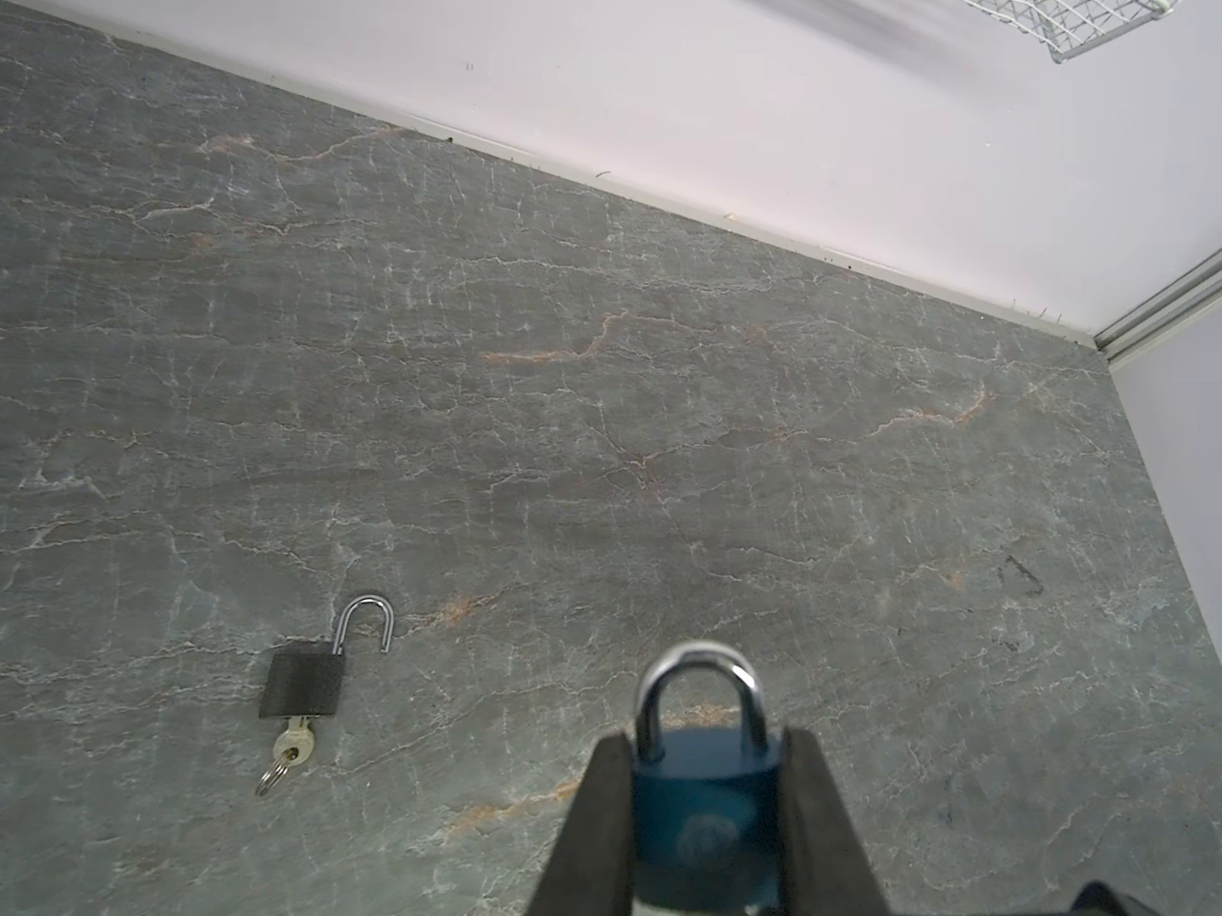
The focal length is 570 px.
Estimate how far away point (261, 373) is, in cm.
35.3
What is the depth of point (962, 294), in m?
0.653
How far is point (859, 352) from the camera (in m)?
0.549
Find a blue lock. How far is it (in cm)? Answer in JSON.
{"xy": [702, 774], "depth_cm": 8.1}
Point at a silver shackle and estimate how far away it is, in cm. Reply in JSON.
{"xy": [696, 653], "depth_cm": 9.1}
